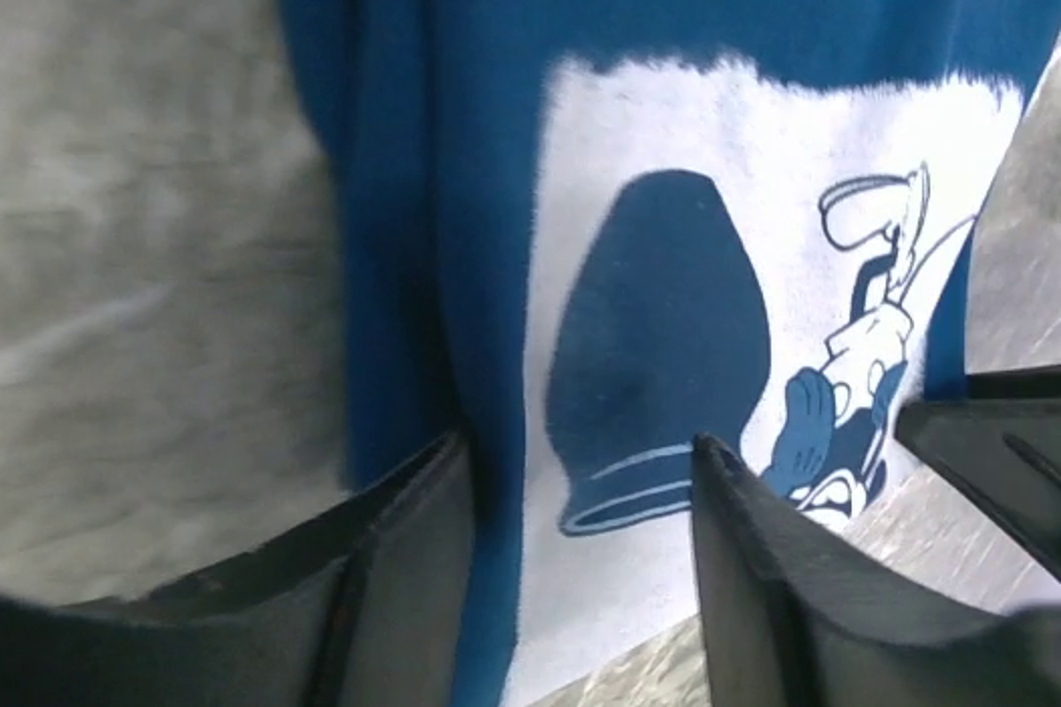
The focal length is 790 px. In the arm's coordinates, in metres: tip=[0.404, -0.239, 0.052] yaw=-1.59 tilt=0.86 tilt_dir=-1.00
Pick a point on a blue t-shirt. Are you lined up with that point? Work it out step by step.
Blue t-shirt: pixel (665, 127)
Where the gripper would land if lowered straight down: (542, 424)
Gap right in the image ≈ 0.030 m
Gap up in the image ≈ 0.055 m
Image right, in the arm's axes = (cos(yaw), sin(yaw)) = (cos(-1.59), sin(-1.59)) = (-0.019, -1.000)
Image up, in the arm's axes = (-sin(yaw), cos(yaw)) = (1.000, -0.019)
Move = gap right × image right + gap up × image up = 0.030 × (-0.019, -1.000) + 0.055 × (1.000, -0.019) = (0.054, -0.031) m
New position = tip + move = (0.404, -0.239) + (0.054, -0.031) = (0.458, -0.270) m
Length of the move = √(0.054² + (-0.031)²) = 0.062 m
Lined up (within 0.02 m)? 0.062 ≥ 0.02, so no
